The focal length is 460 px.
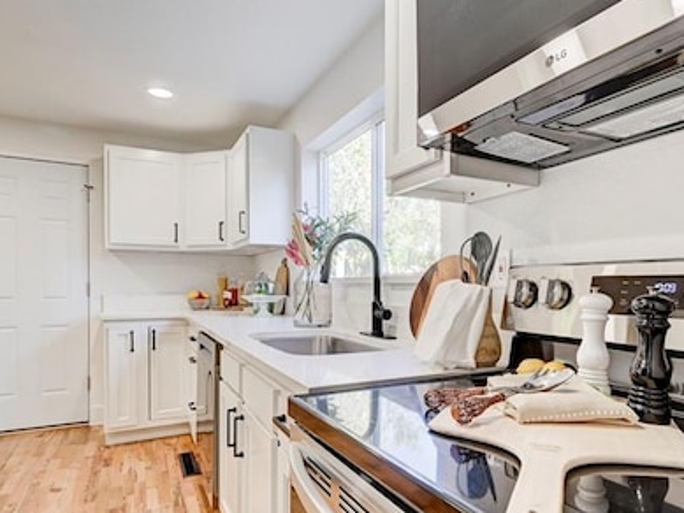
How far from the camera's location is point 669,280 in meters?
0.79

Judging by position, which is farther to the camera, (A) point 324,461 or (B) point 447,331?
(B) point 447,331

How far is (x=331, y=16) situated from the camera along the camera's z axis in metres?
2.24

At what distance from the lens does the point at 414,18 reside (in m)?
1.26

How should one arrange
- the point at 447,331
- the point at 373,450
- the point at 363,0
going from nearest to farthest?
the point at 373,450
the point at 447,331
the point at 363,0

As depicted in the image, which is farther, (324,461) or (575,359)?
(575,359)

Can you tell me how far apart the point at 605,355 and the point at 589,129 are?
45 cm

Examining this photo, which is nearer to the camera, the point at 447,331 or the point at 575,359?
the point at 575,359

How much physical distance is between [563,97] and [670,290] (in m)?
0.39

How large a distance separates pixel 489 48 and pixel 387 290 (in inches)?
50.9

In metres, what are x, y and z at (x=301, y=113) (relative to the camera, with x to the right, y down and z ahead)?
(-0.25, -0.94, 3.22)

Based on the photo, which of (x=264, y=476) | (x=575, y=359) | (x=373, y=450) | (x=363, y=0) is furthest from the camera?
(x=363, y=0)

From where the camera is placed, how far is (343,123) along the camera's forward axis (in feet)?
8.66

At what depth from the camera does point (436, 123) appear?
1025mm

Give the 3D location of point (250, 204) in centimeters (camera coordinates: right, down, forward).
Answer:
(-61, -34, 326)

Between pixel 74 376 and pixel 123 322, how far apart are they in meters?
0.93

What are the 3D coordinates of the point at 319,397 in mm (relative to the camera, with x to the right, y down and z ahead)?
(-43, 287, 902)

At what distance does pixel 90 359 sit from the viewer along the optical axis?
12.6 ft

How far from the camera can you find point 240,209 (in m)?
3.44

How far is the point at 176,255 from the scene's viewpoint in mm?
4181

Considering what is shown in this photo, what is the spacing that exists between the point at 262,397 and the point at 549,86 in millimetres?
1092

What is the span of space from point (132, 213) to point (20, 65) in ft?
3.82

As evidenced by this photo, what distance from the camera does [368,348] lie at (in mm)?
1770
